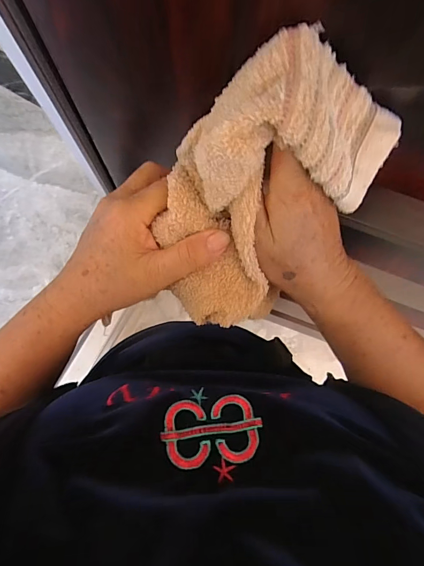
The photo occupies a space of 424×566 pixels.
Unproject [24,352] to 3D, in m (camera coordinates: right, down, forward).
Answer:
(-0.134, 0.050, 0.267)

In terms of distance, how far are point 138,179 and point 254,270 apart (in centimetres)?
11.4

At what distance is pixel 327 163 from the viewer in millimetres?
215

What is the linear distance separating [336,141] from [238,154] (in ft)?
0.186

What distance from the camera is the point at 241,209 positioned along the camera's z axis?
0.794 ft

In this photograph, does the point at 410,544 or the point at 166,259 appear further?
the point at 166,259

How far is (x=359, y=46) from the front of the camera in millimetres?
461

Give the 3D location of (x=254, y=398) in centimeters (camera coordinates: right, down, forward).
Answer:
(2.5, 6.7, 21.6)

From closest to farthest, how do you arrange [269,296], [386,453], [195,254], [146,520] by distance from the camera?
[146,520] < [386,453] < [195,254] < [269,296]

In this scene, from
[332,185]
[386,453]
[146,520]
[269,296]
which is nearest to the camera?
[146,520]

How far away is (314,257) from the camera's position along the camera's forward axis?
0.254m

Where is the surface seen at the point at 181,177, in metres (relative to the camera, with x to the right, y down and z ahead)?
(-0.021, -0.073, 0.258)

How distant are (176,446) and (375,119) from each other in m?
0.226

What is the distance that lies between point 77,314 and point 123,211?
0.081 meters

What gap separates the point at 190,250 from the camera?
0.255 metres

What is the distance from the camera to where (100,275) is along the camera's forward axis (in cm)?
26.1

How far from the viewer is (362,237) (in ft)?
1.475

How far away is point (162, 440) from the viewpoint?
0.205 metres

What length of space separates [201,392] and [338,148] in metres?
0.164

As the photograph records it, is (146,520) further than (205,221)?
No

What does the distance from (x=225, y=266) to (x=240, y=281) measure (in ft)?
0.055

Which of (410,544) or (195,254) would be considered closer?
(410,544)

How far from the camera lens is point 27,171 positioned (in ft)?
4.181
